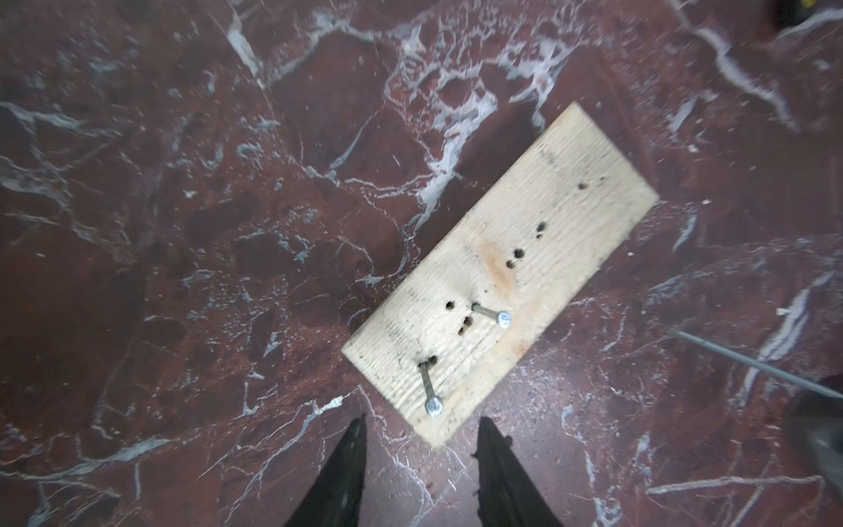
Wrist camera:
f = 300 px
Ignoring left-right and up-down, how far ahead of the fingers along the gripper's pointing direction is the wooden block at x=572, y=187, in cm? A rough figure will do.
12 cm
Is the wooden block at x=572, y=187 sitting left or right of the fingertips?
right
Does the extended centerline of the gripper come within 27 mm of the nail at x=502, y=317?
no
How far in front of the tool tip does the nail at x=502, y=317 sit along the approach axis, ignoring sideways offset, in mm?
45 mm
